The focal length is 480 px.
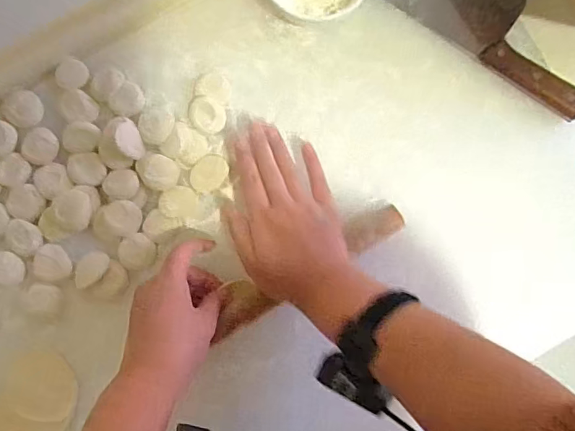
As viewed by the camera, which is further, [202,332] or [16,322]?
[16,322]

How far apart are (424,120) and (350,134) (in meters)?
0.080

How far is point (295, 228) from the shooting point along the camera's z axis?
1.484 feet

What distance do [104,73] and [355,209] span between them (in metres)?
0.307

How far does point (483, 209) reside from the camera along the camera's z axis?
52.9cm

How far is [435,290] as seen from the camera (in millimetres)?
519

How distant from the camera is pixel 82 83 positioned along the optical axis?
1.695 ft

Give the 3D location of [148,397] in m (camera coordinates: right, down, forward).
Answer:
(-0.112, 0.148, 0.382)

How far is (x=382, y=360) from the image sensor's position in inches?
14.97

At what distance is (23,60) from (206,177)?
230 mm

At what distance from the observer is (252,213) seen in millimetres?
458

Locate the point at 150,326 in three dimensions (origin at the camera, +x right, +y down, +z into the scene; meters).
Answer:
(-0.119, 0.097, 0.410)

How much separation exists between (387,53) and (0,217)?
456mm

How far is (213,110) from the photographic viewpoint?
1.708 ft

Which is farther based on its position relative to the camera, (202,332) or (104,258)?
(104,258)

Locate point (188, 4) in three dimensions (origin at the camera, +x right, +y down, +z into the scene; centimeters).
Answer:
(-10.6, -22.5, 51.6)

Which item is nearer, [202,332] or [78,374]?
[202,332]

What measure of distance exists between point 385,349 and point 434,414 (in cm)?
5.9

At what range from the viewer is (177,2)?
513mm

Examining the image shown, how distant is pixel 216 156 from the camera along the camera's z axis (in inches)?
20.45

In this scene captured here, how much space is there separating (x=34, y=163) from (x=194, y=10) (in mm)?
239
